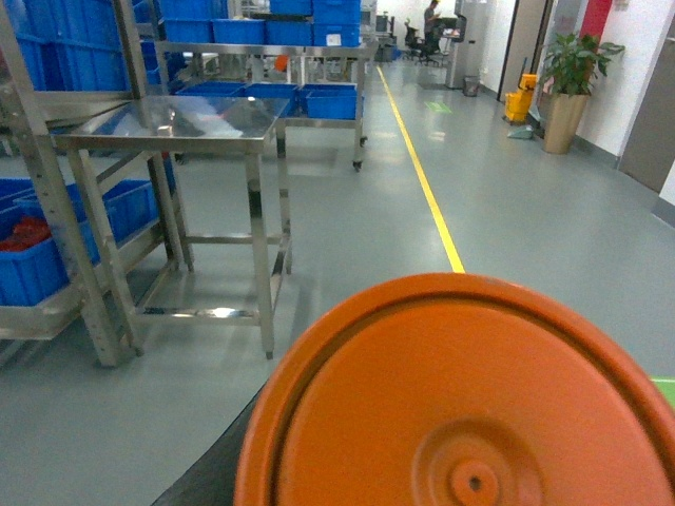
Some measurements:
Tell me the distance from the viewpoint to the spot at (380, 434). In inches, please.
3.3 inches
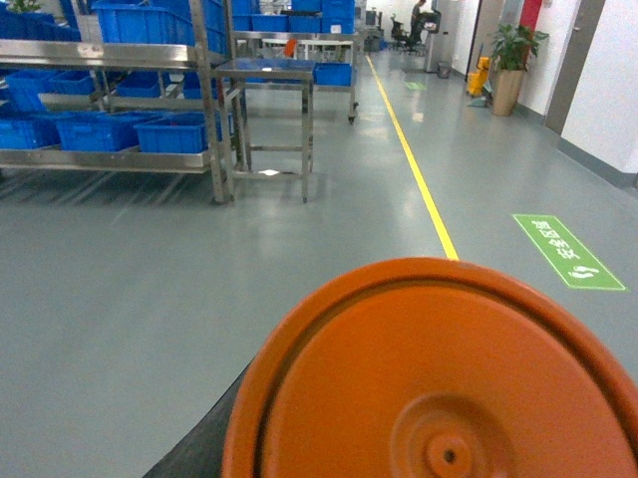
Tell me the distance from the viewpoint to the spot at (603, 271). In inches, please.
76.6 inches
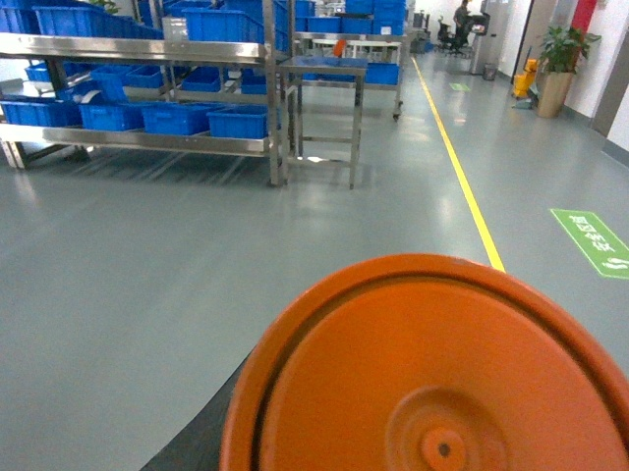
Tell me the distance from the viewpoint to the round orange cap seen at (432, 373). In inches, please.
3.7 inches
